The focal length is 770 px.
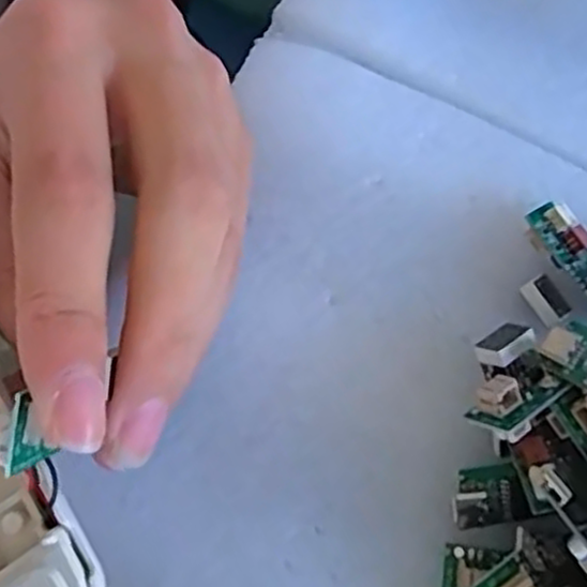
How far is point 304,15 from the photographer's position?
225 millimetres

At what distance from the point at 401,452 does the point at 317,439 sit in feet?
0.067

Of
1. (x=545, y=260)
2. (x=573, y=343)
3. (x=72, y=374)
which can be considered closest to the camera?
(x=72, y=374)

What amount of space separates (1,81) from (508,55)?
5.46 inches

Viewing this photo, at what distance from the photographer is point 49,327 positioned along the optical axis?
0.446 ft

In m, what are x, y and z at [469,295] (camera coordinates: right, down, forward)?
(0.045, 0.000, 0.199)

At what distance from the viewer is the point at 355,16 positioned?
0.735 feet

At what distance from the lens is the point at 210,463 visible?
189 millimetres

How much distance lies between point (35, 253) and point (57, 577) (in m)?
0.060

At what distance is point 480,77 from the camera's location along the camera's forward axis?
0.214 m

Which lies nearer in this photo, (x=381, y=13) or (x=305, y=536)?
(x=305, y=536)

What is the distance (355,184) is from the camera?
0.207 m

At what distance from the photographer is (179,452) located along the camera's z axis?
0.624ft

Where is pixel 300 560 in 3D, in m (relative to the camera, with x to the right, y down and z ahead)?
(0.002, 0.061, 0.184)

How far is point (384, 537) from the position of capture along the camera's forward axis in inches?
7.24

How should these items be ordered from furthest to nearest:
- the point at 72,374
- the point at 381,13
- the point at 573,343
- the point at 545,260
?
1. the point at 381,13
2. the point at 545,260
3. the point at 573,343
4. the point at 72,374

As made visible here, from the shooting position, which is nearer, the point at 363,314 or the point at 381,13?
the point at 363,314

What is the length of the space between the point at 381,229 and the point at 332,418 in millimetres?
51

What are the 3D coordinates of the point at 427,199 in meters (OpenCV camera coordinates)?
(0.036, -0.025, 0.204)

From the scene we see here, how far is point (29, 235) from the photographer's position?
13.9cm

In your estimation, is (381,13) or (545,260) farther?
(381,13)

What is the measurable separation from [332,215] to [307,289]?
2.1 cm

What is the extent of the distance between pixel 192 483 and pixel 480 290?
3.39 inches
